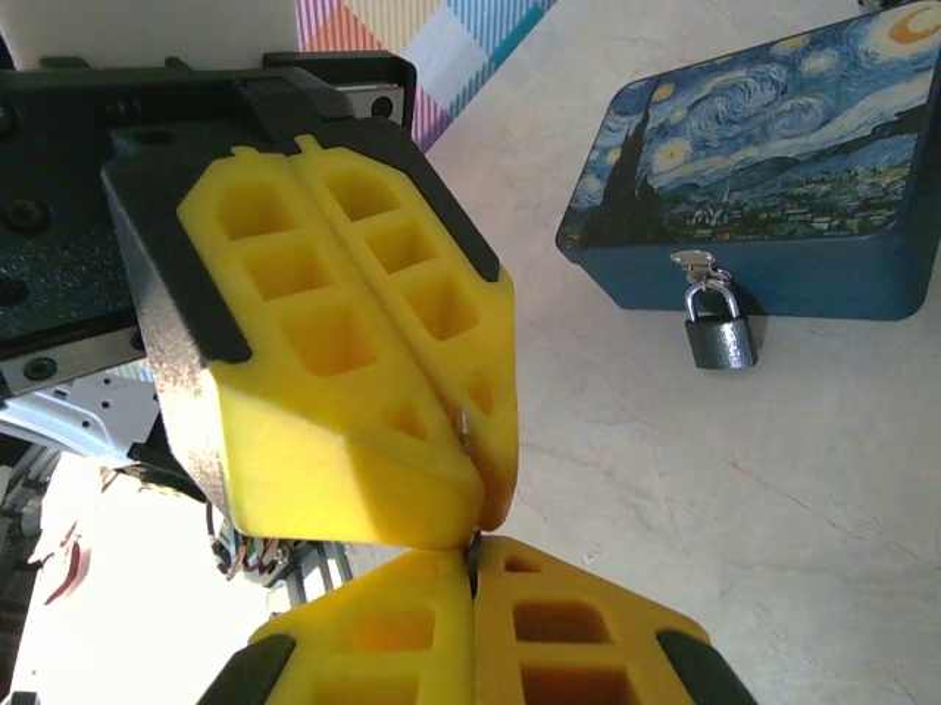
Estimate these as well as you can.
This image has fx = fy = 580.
What's the grasp width for the padlock at (721, 338)? around 3.1 cm
Distance between the padlock at (721, 338) and the blue swirl-painted box at (782, 157) please around 9.2 cm
How much does the padlock at (721, 338) measure along its longest side? around 5.0 cm
